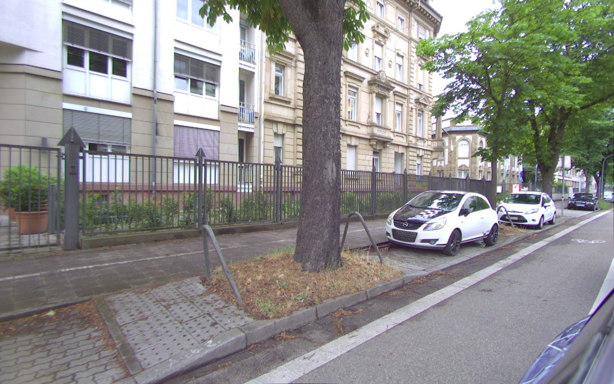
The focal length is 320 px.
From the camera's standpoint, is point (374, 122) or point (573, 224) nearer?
point (573, 224)

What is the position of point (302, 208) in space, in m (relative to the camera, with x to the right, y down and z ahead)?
(-0.02, 0.31, 5.14)

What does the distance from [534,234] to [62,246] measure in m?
13.7

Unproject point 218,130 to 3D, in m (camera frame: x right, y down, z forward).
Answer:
(-3.96, -2.61, 14.89)

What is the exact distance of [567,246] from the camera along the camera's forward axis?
8.53m

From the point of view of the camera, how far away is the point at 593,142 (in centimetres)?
2866

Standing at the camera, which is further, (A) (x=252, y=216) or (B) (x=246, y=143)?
(B) (x=246, y=143)

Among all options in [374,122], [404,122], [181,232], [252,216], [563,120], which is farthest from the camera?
[404,122]

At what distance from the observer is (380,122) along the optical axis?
79.2 feet

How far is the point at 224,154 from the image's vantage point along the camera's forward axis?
15.1 meters

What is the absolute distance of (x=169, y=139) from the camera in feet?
43.8

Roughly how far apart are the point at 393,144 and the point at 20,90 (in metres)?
21.9

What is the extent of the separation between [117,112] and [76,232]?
7.17 metres

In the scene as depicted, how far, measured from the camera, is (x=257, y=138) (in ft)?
53.6

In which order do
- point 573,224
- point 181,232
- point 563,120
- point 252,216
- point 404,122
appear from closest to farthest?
point 181,232 → point 252,216 → point 573,224 → point 563,120 → point 404,122

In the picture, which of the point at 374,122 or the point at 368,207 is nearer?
the point at 368,207

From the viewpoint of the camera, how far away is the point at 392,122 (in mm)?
24815

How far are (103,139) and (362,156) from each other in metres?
15.7

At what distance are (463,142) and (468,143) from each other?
542 millimetres

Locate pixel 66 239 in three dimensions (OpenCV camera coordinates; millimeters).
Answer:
(-4656, 972, 6269)

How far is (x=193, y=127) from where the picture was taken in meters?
14.1

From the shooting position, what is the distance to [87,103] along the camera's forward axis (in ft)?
37.3

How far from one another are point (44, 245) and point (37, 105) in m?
6.85
